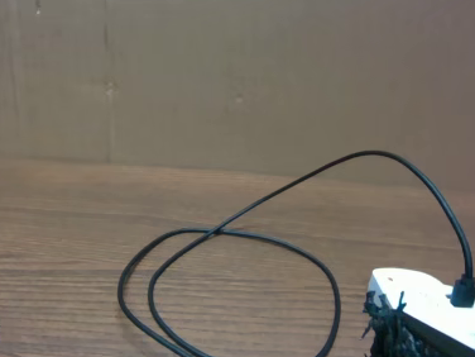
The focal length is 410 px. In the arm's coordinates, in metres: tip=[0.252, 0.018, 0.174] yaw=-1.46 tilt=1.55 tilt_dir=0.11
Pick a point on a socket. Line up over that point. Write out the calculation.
Socket: at (430, 301)
Spot straight below the gripper: below the picture
Gap right in the picture: about 0.184 m
Gap up in the picture: about 0.156 m
Picture right, in the arm's axes = (cos(yaw), sin(yaw)) = (cos(-1.46), sin(-1.46)) = (0.111, -0.994)
Picture up, in the arm's axes = (-sin(yaw), cos(yaw)) = (0.994, 0.111)
Move = gap right * picture right + gap up * picture up = 0.184 * (0.111, -0.994) + 0.156 * (0.994, 0.111) = (0.175, -0.166) m
Target = tip + move = (0.252, 0.018) + (0.175, -0.166) = (0.427, -0.148) m
Distance to move = sqrt(0.175^2 + (-0.166)^2) = 0.241 m
Already lined up (within 0.02 m)? 0.241 >= 0.02, so no
